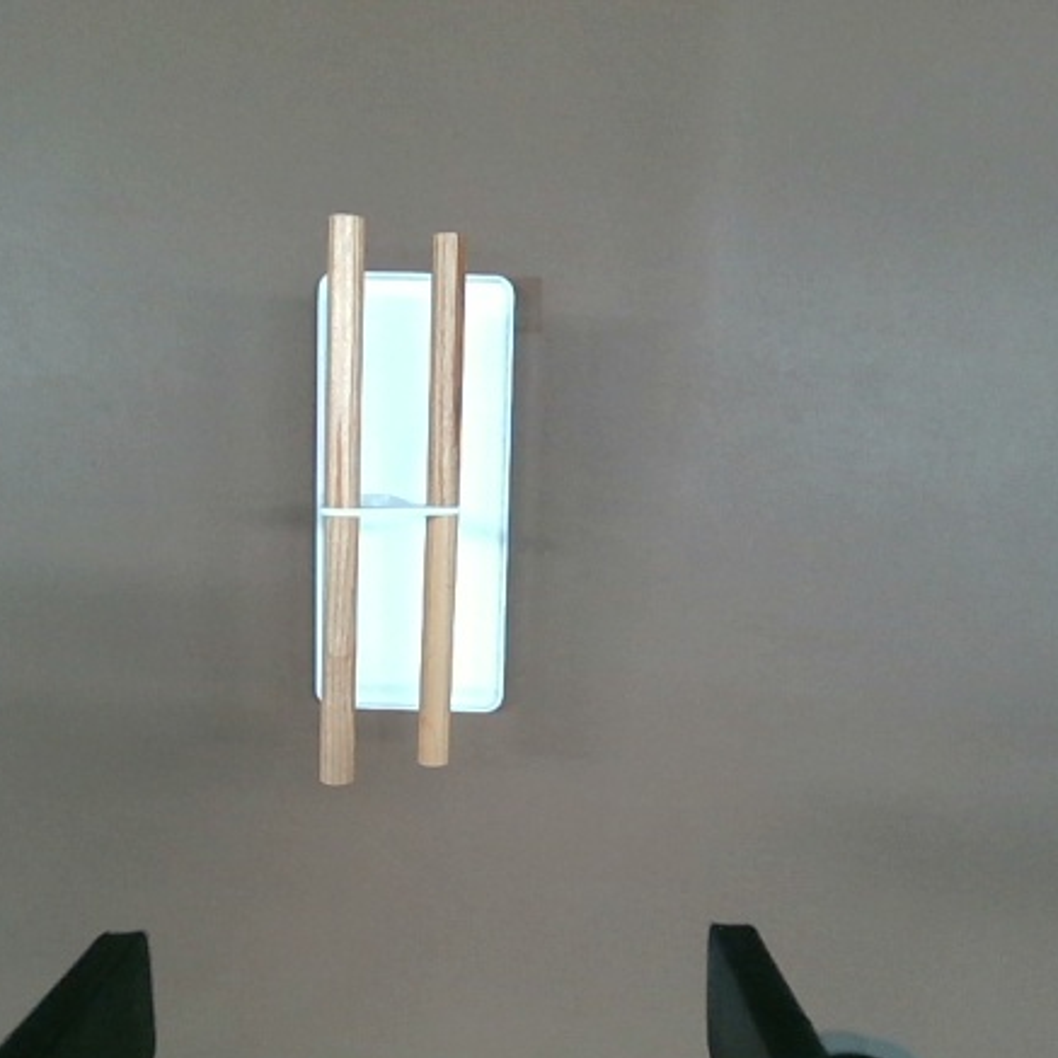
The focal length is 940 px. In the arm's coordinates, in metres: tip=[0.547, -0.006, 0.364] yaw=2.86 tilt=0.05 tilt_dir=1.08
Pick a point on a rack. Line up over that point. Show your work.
Rack: pixel (441, 582)
Going straight down, the gripper lands at: (483, 613)
Error right in the picture: about -0.016 m
Error up in the picture: about 0.031 m
Picture right, in the arm's axes = (cos(yaw), sin(yaw)) = (cos(2.86), sin(2.86)) = (-0.961, 0.278)
Picture up, in the arm's axes = (-sin(yaw), cos(yaw)) = (-0.278, -0.961)
Move = error right * picture right + error up * picture up = -0.016 * (-0.961, 0.278) + 0.031 * (-0.278, -0.961) = (0.007, -0.034) m
New position = tip + move = (0.547, -0.006) + (0.007, -0.034) = (0.554, -0.040) m
Distance to move = sqrt(0.007^2 + (-0.034)^2) = 0.035 m
Lined up to begin with (within 0.02 m)? 0.035 >= 0.02, so no
